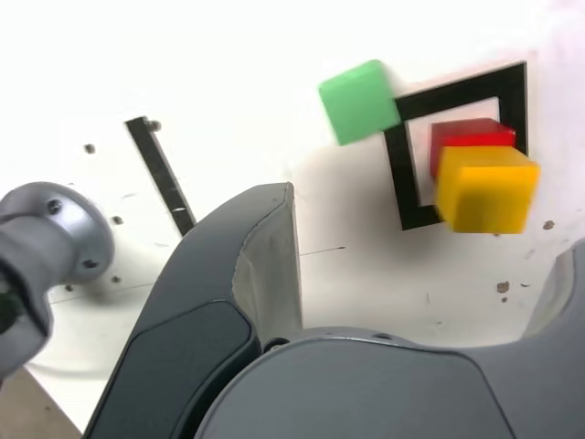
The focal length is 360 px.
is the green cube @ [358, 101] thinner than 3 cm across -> no
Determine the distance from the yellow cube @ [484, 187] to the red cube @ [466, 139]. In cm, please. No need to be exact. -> 4 cm
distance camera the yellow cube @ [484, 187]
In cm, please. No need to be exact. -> 19 cm
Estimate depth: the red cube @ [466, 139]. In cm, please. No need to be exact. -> 22 cm
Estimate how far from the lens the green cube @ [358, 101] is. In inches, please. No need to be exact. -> 9 in
